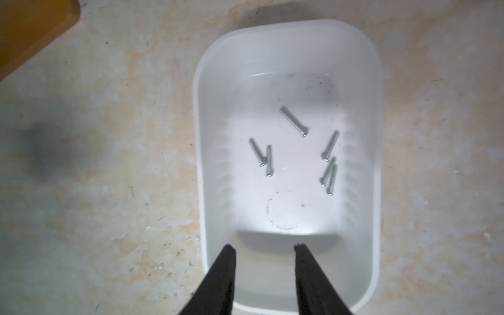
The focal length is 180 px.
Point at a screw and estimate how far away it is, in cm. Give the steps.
Location: (303, 130)
Edges: (281, 107), (306, 134)
Size in the image = sqrt((306 - 281)^2 + (134 - 107)^2) = 37 px
Actual size: about 4.3 cm
Depth = focal length * actual size / size in the image = 180 * 4.3 / 37 = 20.9 cm
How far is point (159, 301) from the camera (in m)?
0.26
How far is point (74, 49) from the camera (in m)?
0.25
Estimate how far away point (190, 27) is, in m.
0.23
